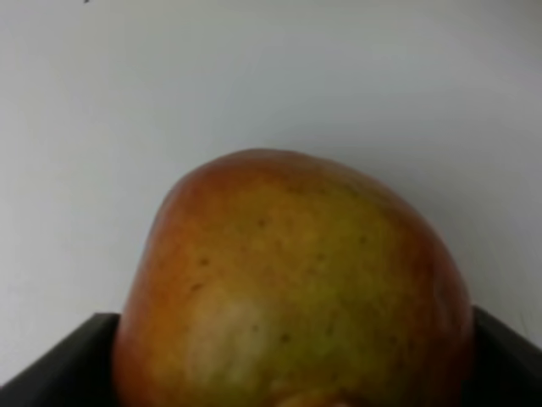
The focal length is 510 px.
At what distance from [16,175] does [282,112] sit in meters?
0.089

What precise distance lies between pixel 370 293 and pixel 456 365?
0.023m

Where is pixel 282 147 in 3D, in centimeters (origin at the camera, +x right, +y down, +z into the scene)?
(0.4, -1.9, 16.2)

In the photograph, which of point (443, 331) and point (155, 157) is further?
point (155, 157)

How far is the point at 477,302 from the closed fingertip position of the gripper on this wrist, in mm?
66

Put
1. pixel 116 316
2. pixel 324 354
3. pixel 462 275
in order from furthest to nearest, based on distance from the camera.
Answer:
pixel 462 275, pixel 116 316, pixel 324 354

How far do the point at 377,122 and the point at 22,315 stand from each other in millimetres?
128

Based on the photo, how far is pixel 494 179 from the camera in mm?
156

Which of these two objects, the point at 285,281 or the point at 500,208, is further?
the point at 500,208

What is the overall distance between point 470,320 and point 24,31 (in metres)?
0.163

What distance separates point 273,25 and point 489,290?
10.6cm

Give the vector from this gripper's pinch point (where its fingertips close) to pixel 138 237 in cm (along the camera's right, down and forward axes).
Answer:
(-4.7, -2.1, 4.3)

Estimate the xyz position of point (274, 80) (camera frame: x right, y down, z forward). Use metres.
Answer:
(0.002, -0.040, 0.164)

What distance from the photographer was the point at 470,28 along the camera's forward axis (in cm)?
16.1

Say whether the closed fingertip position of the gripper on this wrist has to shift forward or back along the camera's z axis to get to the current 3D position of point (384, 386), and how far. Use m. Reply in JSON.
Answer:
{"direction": "back", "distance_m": 0.039}

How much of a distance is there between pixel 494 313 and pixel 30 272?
14.4 centimetres

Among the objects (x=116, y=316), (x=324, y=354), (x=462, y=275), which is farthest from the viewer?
(x=462, y=275)

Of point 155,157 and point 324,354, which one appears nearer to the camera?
point 324,354

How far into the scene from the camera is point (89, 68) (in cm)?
17.0

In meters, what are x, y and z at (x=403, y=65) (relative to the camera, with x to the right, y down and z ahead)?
(0.042, -0.044, 0.161)

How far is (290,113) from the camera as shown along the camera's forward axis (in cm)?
16.3

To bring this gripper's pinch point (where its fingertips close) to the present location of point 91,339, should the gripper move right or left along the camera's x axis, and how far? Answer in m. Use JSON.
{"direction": "left", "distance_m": 0.040}

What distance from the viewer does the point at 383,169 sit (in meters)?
0.159

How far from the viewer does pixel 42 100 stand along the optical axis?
6.70 inches

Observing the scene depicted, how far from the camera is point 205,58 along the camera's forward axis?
167 millimetres

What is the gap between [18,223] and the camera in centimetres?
16.7

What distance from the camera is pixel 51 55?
172 millimetres
